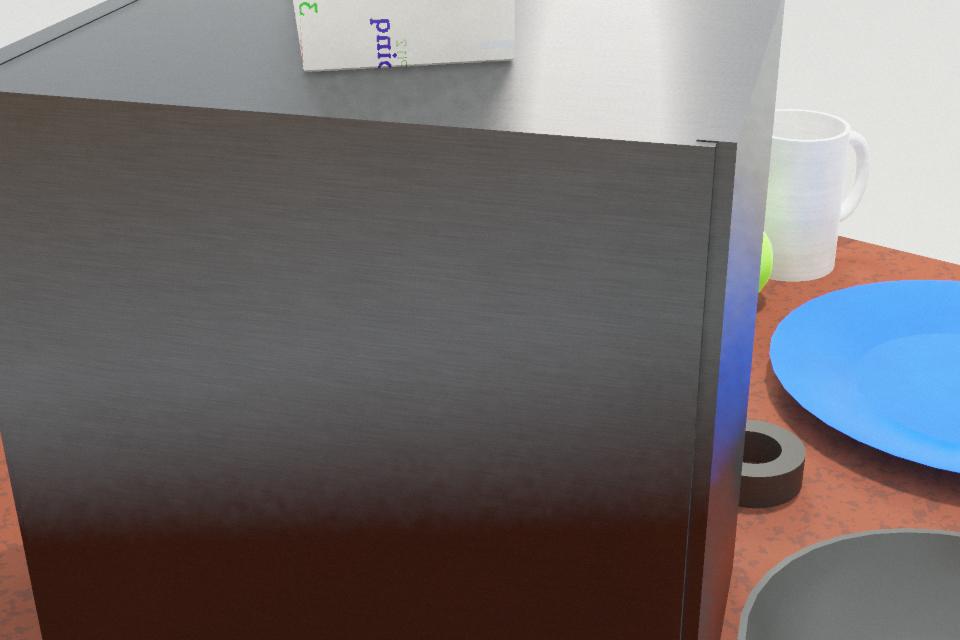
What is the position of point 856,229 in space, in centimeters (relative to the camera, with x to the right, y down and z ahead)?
(85.8, -20.6, 303.1)

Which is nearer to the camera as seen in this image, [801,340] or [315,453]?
[315,453]

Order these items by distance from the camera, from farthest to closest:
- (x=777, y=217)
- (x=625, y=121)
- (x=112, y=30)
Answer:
(x=777, y=217) → (x=112, y=30) → (x=625, y=121)

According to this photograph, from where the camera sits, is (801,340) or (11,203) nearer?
(11,203)

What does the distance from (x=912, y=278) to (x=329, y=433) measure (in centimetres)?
61.2

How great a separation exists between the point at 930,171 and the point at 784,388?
2.78 m

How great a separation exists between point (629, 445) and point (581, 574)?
2.02 inches

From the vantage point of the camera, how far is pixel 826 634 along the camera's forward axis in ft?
1.85

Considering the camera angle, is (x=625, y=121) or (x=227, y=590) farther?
(x=227, y=590)

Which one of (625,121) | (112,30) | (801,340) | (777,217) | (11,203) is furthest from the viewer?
(777,217)

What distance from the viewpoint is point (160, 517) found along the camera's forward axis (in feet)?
1.49

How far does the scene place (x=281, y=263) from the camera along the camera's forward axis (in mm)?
396

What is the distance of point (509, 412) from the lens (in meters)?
0.40

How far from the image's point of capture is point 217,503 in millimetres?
445

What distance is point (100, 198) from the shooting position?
1.323ft

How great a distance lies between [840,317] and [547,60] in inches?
18.67

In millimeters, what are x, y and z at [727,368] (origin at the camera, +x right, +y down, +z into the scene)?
(77, 15, 414)

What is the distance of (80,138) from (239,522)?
137mm

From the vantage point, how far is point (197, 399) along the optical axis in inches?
16.83

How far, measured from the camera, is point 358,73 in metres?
0.41

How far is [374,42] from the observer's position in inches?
16.11

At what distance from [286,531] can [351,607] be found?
35mm

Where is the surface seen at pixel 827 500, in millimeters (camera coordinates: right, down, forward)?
(178, 93, 682)
